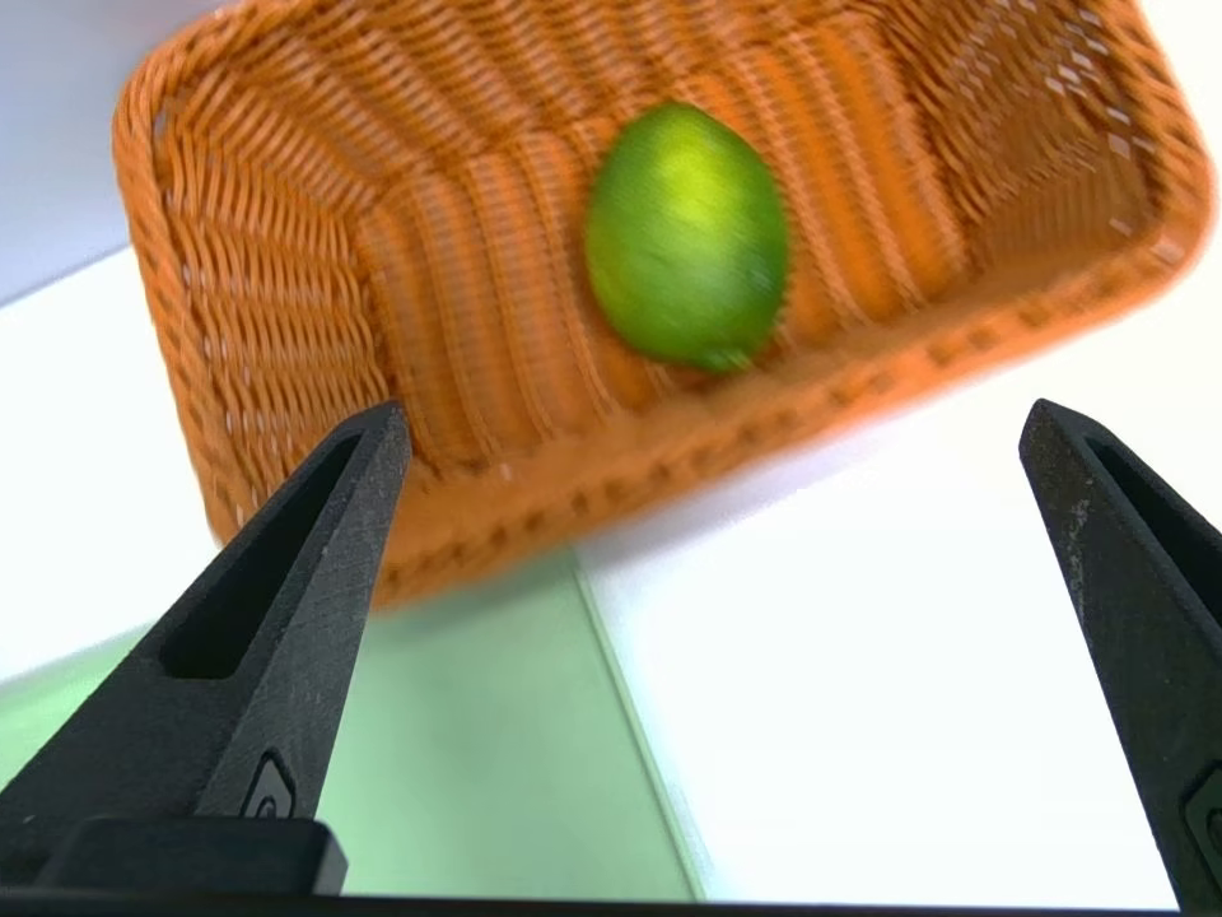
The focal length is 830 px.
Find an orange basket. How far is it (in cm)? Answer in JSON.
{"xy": [251, 320], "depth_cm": 28.1}
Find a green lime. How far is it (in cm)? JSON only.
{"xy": [685, 238], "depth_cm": 28.0}
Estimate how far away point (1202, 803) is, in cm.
7.8
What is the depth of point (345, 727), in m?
0.321
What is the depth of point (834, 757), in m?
0.293
